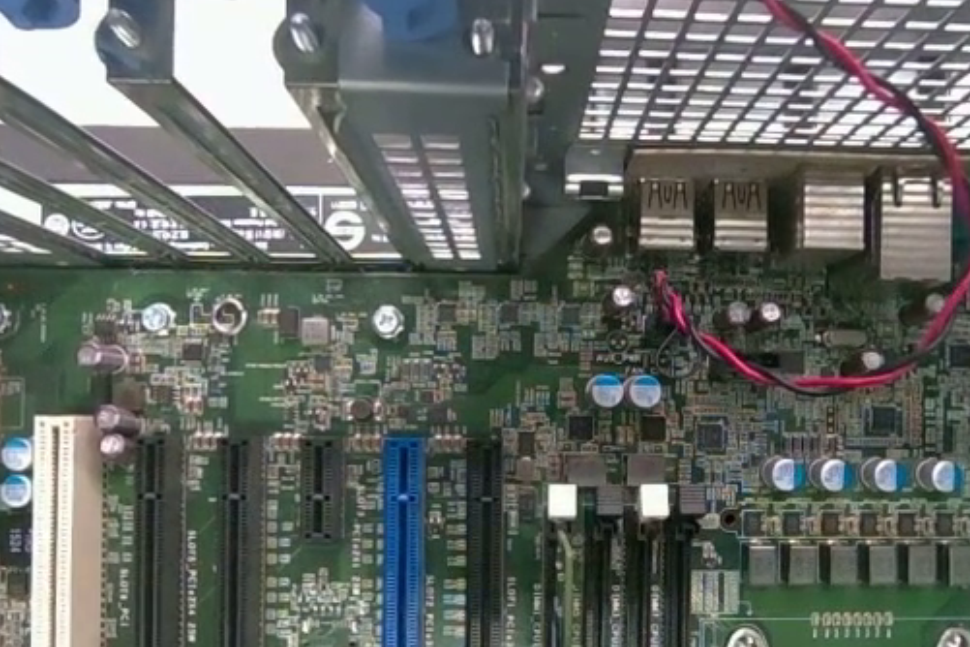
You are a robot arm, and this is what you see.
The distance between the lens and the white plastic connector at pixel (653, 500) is 17.8cm.
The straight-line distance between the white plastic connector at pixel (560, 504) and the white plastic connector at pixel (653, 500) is 2.2cm.
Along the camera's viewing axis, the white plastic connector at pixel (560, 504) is 17.9cm out.
